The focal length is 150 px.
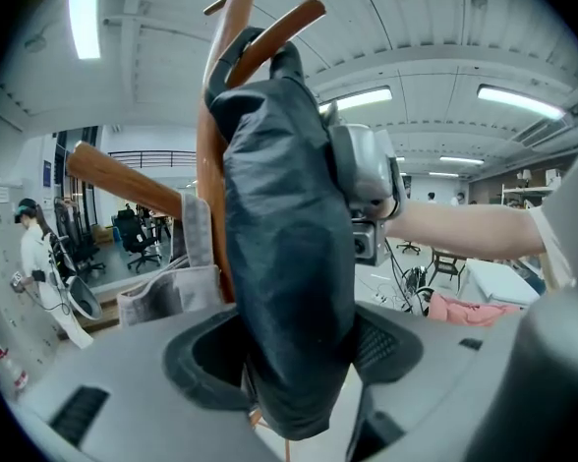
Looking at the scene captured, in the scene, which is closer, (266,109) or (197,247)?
(266,109)

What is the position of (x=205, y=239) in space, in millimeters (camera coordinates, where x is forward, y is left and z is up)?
(94, 56, -6)

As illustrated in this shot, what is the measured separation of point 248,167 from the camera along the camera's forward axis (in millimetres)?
74

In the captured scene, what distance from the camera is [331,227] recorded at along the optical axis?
0.072m

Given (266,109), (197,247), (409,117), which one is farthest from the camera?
(409,117)

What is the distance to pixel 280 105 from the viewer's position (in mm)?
70

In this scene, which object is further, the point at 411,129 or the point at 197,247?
the point at 411,129

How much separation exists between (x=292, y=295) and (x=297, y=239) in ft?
0.097

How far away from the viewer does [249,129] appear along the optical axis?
73 mm

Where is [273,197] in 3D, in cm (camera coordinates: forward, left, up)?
(7.2, 0.8, 1.7)

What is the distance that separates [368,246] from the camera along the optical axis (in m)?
0.154

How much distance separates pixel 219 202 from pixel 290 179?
0.186ft

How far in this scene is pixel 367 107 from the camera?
1.711 metres

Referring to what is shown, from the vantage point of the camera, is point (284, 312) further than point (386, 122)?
No

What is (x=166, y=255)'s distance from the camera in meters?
2.296

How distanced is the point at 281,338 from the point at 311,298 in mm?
32

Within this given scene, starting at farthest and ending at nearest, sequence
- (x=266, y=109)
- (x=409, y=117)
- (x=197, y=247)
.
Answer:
(x=409, y=117) > (x=197, y=247) > (x=266, y=109)

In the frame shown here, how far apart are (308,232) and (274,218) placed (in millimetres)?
18

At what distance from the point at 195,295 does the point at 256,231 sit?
73 millimetres

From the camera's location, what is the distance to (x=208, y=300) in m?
0.094

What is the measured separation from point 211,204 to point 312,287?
0.085 meters

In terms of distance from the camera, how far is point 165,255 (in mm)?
2293

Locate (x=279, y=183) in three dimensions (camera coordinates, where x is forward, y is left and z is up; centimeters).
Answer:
(7.1, 0.5, 2.4)
